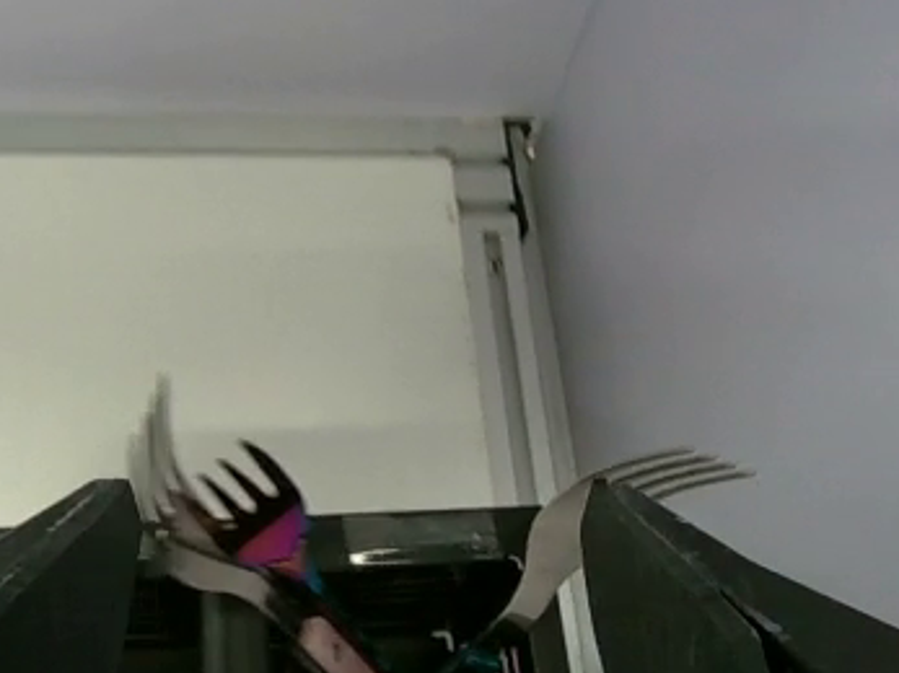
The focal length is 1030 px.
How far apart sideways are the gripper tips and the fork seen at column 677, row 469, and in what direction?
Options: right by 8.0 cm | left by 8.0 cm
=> right by 8.0 cm
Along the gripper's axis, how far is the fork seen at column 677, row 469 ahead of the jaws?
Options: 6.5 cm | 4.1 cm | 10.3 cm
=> 6.5 cm
